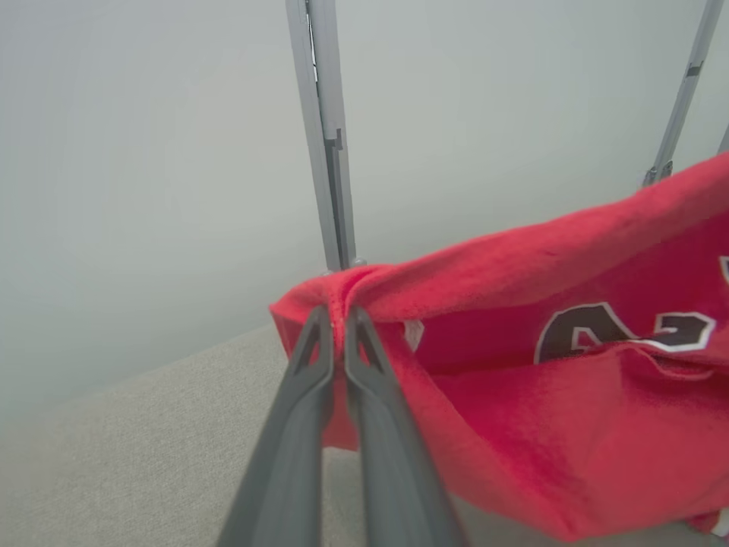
Quick one: depth of the surface at column 171, row 175, in inches? Leave out the unit.
=> 22
Which has the larger depth value, the surface at column 569, row 147 or the surface at column 166, row 43?
=> surface at column 569, row 147
Estimate how far the surface at column 163, row 169 lies from the surface at column 324, row 241 in the physical scene. [inches] Leave out the unit.
=> 12
How much distance lies between the surface at column 390, row 64 and the surface at column 64, row 29, point to point, in inches? Leave out the unit.
=> 18
